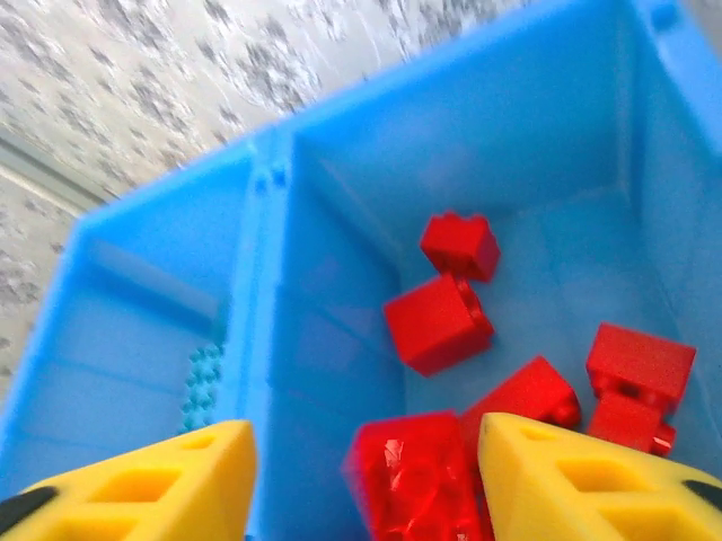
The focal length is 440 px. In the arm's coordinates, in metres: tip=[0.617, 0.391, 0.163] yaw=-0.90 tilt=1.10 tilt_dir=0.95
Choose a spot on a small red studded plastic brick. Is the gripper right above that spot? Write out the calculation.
Small red studded plastic brick: pixel (637, 365)
Where the gripper would land: (454, 475)
Offset right in the picture ≈ 0.062 m
Offset up in the picture ≈ 0.036 m
Picture right, in the arm's axes = (cos(yaw), sin(yaw)) = (cos(-0.90), sin(-0.90)) = (0.622, -0.783)
Picture up, in the arm's axes = (-sin(yaw), cos(yaw)) = (0.783, 0.622)
Move = offset right * picture right + offset up * picture up = 0.062 * (0.622, -0.783) + 0.036 * (0.783, 0.622) = (0.067, -0.026) m
Target = tip + move = (0.617, 0.391) + (0.067, -0.026) = (0.684, 0.365) m
Length of the move = sqrt(0.067^2 + (-0.026)^2) = 0.072 m
Lined up (within 0.02 m)? 0.072 >= 0.02, so no
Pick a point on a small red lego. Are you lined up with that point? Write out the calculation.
Small red lego: pixel (410, 481)
Where the gripper would land: (454, 475)
Offset right in the picture ≈ -0.013 m
Offset up in the picture ≈ -0.001 m
Picture right, in the arm's axes = (cos(yaw), sin(yaw)) = (cos(-0.90), sin(-0.90)) = (0.622, -0.783)
Picture up, in the arm's axes = (-sin(yaw), cos(yaw)) = (0.783, 0.622)
Move = offset right * picture right + offset up * picture up = -0.013 * (0.622, -0.783) + (-0.001) * (0.783, 0.622) = (-0.009, 0.010) m
Target = tip + move = (0.617, 0.391) + (-0.009, 0.010) = (0.608, 0.401) m
Length of the move = sqrt((-0.009)^2 + 0.010^2) = 0.013 m
Lined up (within 0.02 m)? 0.013 < 0.02, so yes
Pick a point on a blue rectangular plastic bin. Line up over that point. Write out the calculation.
Blue rectangular plastic bin: pixel (565, 123)
Where the gripper would land: (454, 475)
Offset right in the picture ≈ 0.066 m
Offset up in the picture ≈ 0.133 m
Picture right, in the arm's axes = (cos(yaw), sin(yaw)) = (cos(-0.90), sin(-0.90)) = (0.622, -0.783)
Picture up, in the arm's axes = (-sin(yaw), cos(yaw)) = (0.783, 0.622)
Move = offset right * picture right + offset up * picture up = 0.066 * (0.622, -0.783) + 0.133 * (0.783, 0.622) = (0.145, 0.031) m
Target = tip + move = (0.617, 0.391) + (0.145, 0.031) = (0.762, 0.422) m
Length of the move = sqrt(0.145^2 + 0.031^2) = 0.148 m
Lined up before moving (within 0.02 m)? 0.148 >= 0.02, so no
